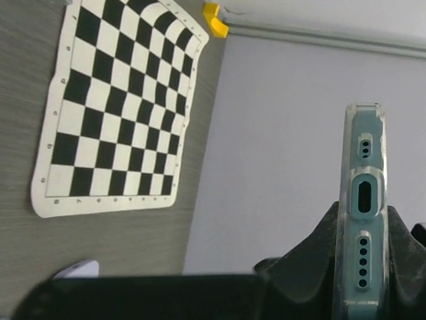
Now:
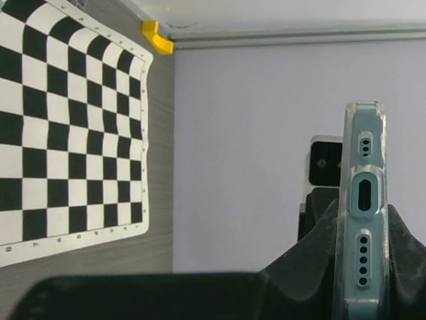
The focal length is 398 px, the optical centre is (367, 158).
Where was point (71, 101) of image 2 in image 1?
[132, 70]
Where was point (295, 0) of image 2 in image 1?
[353, 7]
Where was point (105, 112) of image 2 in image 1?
[158, 85]
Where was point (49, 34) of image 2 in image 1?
[126, 4]
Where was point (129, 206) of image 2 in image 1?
[162, 178]
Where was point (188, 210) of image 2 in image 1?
[212, 190]
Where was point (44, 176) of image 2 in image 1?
[97, 137]
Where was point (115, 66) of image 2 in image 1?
[174, 42]
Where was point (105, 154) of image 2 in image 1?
[151, 124]
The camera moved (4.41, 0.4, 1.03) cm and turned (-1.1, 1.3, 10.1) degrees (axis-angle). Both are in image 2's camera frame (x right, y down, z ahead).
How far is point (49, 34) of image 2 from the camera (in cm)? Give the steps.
In image 1: (126, 4)
Lens distortion: too large to triangulate
Depth by eye: about 51.0 cm
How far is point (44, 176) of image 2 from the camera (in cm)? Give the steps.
In image 1: (97, 137)
Lens distortion: too large to triangulate
Depth by eye: about 49.4 cm
